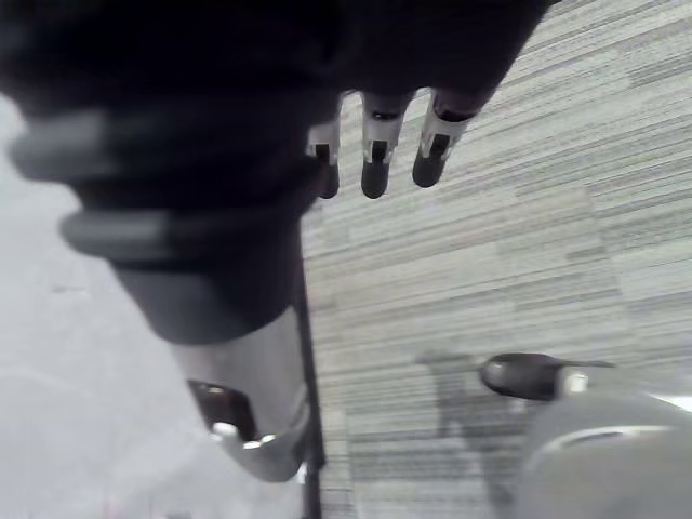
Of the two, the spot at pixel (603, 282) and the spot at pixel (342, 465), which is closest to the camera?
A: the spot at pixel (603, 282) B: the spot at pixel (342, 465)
A: the spot at pixel (603, 282)
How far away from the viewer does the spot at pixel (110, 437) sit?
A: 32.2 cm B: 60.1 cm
A: 32.2 cm
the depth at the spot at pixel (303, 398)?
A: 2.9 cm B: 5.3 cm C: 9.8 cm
C: 9.8 cm
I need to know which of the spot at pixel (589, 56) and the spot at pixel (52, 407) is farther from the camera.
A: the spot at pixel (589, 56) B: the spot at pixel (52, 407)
A: the spot at pixel (589, 56)
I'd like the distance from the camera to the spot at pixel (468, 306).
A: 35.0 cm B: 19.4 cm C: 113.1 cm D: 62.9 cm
D: 62.9 cm
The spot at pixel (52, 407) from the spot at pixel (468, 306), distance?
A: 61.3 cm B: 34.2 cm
A: 61.3 cm
